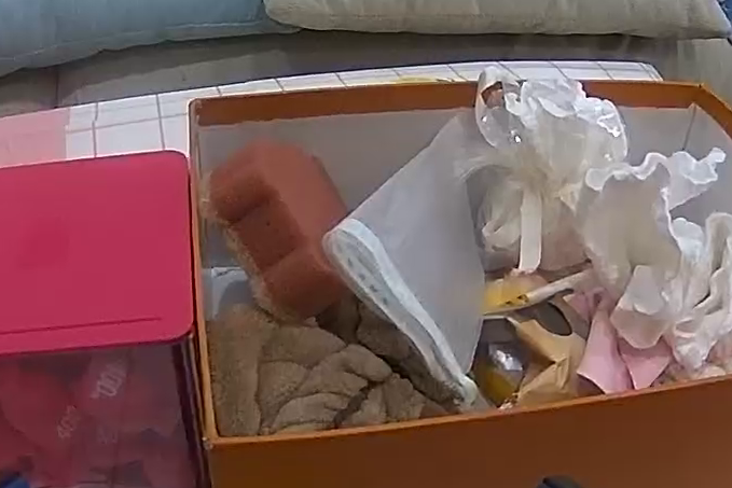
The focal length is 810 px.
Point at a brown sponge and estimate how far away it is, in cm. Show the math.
Pixel: (286, 221)
Endpoints: (239, 147), (338, 305)
Span in pixels = √((338 - 239)² + (305 - 147)²) = 186 px
True span ≈ 7.8 cm
Depth = focal length × true span / span in pixels = 810 × 7.8 / 186 = 34.0 cm
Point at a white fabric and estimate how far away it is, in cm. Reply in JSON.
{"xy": [651, 232], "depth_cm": 31.7}
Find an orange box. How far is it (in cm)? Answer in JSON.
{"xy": [512, 483], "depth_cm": 27.7}
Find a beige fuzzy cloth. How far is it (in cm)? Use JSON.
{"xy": [306, 374], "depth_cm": 32.8}
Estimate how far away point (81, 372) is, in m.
0.292
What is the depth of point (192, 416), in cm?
31.1
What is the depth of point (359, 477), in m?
0.263
